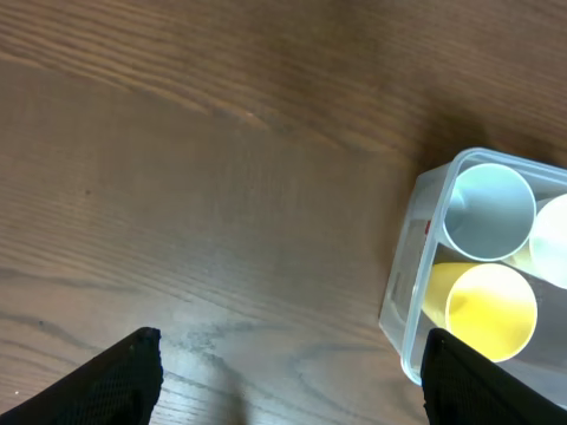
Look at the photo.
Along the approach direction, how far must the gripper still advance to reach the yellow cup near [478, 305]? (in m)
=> 0.189 meters.
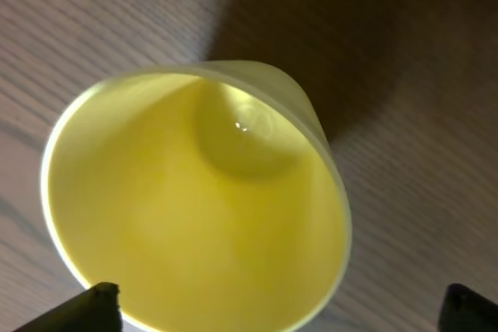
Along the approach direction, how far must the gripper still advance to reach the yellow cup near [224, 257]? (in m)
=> 0.028 meters.
